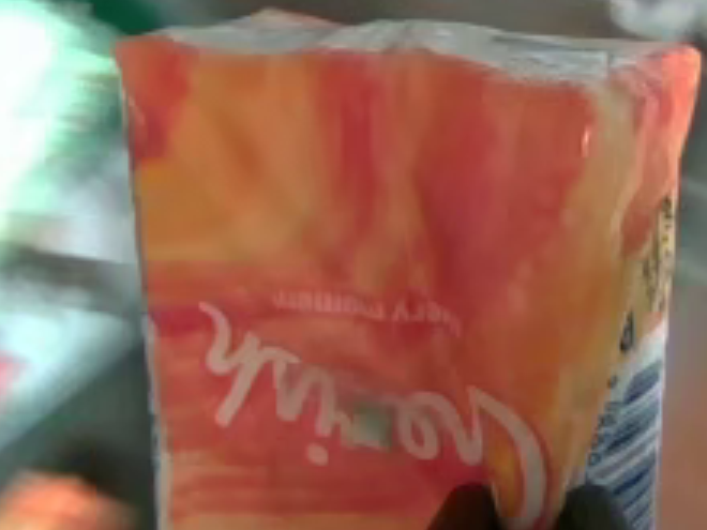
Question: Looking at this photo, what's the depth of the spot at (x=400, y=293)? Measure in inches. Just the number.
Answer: 3.8

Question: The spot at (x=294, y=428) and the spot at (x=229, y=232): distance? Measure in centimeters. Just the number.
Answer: 2.0

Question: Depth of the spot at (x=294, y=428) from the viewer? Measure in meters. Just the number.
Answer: 0.106

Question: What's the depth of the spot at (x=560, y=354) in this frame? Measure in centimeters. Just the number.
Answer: 8.5

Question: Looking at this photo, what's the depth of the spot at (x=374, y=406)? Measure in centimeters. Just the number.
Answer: 10.2

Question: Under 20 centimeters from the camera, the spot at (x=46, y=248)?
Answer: No.

